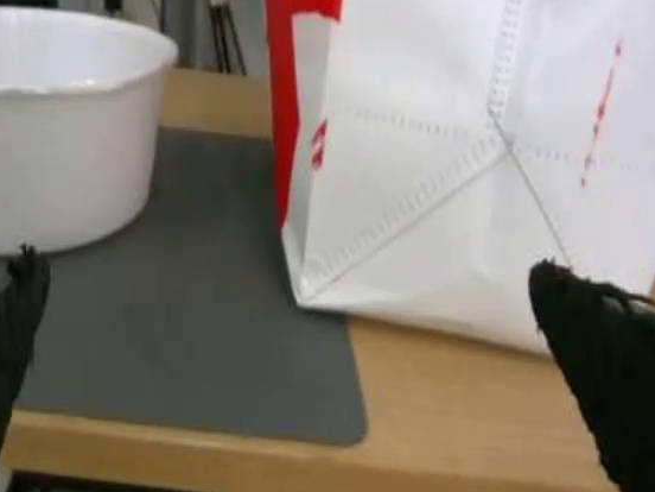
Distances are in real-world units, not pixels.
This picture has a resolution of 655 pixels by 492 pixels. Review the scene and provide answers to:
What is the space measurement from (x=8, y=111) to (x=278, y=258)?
0.198 m

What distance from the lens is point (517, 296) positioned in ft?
1.182

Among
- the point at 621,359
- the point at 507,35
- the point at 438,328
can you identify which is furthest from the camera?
the point at 438,328

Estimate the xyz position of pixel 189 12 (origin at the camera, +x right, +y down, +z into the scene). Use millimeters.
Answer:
(-675, -847, 2752)

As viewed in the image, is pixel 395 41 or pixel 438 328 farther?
pixel 438 328

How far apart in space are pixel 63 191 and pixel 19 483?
1.097 metres

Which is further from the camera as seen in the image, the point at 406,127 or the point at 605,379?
the point at 406,127

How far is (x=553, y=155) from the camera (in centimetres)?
33.6

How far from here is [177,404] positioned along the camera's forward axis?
0.943 ft

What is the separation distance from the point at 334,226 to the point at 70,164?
16.6 cm

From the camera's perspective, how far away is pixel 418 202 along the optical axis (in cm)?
34.5

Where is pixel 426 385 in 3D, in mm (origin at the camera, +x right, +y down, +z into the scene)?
(55, 60, 341)

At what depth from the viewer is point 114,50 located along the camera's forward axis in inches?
19.85

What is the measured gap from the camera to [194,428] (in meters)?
0.277

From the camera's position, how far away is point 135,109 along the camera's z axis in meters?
0.365

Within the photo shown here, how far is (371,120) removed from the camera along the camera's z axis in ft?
1.097

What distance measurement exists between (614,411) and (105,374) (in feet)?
0.829

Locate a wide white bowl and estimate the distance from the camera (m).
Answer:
[7,120], 0.312 m
